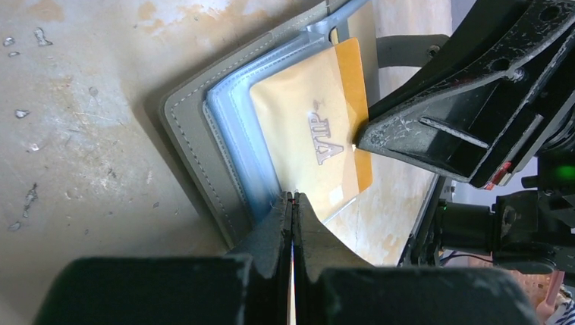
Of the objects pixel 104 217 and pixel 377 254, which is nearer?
pixel 104 217

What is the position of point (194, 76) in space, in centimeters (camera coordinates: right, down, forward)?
(-3.1, -2.8, 10.8)

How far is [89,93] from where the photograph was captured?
8.8 cm

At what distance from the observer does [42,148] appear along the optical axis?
0.263 ft

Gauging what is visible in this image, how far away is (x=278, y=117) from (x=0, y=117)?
85mm

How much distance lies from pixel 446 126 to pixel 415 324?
16.2 cm

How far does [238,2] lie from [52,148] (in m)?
0.088

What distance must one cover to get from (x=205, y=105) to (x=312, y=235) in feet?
0.178

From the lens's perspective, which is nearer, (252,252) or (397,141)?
(252,252)

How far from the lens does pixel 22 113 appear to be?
0.251 feet

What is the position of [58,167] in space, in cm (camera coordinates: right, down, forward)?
(-5.8, 0.1, 8.3)

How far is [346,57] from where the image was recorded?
0.155 meters

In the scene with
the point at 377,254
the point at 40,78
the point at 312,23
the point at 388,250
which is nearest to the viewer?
the point at 40,78

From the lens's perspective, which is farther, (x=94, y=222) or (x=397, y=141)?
(x=397, y=141)

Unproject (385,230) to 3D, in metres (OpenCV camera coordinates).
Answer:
(0.088, 0.061, 0.293)

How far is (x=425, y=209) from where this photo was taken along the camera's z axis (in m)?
0.407

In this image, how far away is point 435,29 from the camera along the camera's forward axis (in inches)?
16.36

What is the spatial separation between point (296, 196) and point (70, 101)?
0.279ft

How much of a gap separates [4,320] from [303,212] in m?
0.083

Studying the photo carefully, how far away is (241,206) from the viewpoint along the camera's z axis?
0.418 ft

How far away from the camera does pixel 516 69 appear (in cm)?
16.1

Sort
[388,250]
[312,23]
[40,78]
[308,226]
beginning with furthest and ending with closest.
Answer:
[388,250]
[312,23]
[308,226]
[40,78]

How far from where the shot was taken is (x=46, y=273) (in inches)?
3.24
